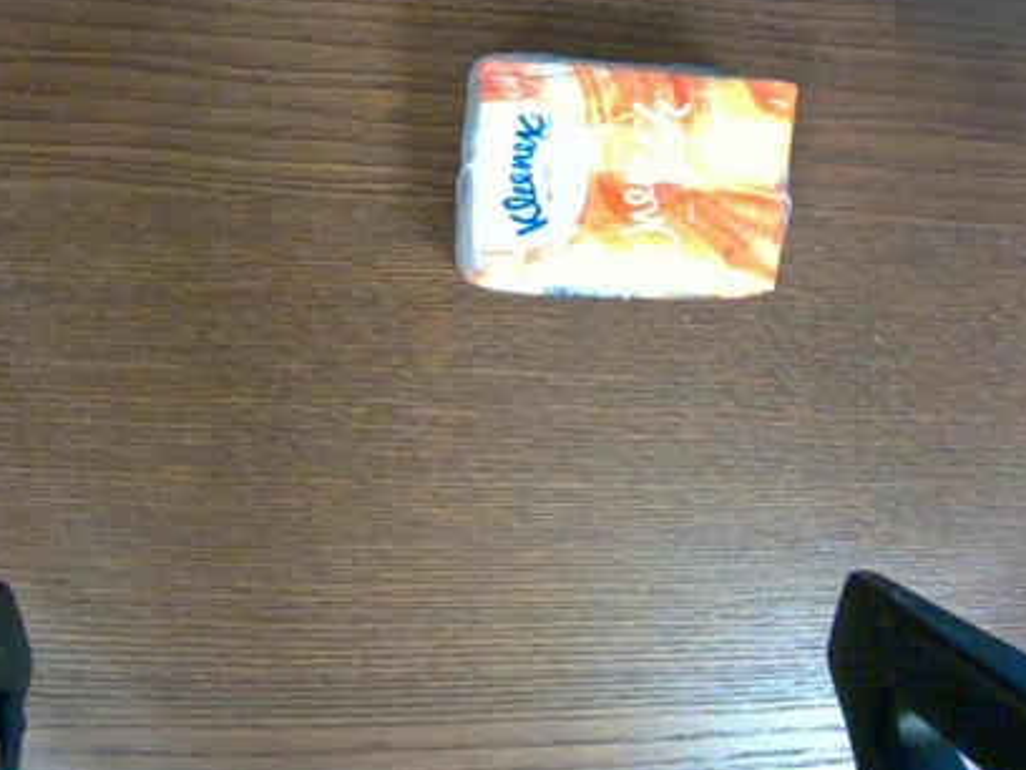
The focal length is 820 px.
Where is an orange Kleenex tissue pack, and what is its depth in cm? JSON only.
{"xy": [632, 174], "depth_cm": 18.8}
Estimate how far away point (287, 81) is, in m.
0.206
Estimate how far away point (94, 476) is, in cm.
21.3
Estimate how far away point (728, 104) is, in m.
0.185
